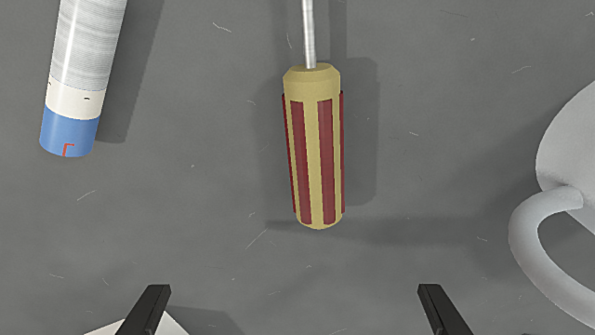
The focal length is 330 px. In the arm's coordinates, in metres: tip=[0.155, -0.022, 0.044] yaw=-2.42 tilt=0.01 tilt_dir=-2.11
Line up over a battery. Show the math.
Battery: at (79, 73)
Where the gripper would land: (293, 220)
Error right in the picture ≈ -0.076 m
Error up in the picture ≈ 0.079 m
Picture right, in the arm's axes = (cos(yaw), sin(yaw)) = (cos(-2.42), sin(-2.42)) = (-0.751, -0.661)
Picture up, in the arm's axes = (-sin(yaw), cos(yaw)) = (0.661, -0.751)
Move = error right × picture right + error up × picture up = -0.076 × (-0.751, -0.661) + 0.079 × (0.661, -0.751) = (0.109, -0.009) m
Target = tip + move = (0.155, -0.022) + (0.109, -0.009) = (0.264, -0.031) m
Length of the move = √(0.109² + (-0.009)²) = 0.109 m
Already lined up (within 0.02 m)? 0.109 ≥ 0.02, so no
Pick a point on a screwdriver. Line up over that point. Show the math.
Screwdriver: at (314, 133)
Where the gripper would land: (293, 220)
Error right in the picture ≈ 0.008 m
Error up in the picture ≈ 0.057 m
Picture right, in the arm's axes = (cos(yaw), sin(yaw)) = (cos(-2.42), sin(-2.42)) = (-0.751, -0.661)
Picture up, in the arm's axes = (-sin(yaw), cos(yaw)) = (0.661, -0.751)
Move = error right × picture right + error up × picture up = 0.008 × (-0.751, -0.661) + 0.057 × (0.661, -0.751) = (0.032, -0.048) m
Target = tip + move = (0.155, -0.022) + (0.032, -0.048) = (0.187, -0.070) m
Length of the move = √(0.032² + (-0.048)²) = 0.058 m
Already lined up (within 0.02 m)? 0.058 ≥ 0.02, so no
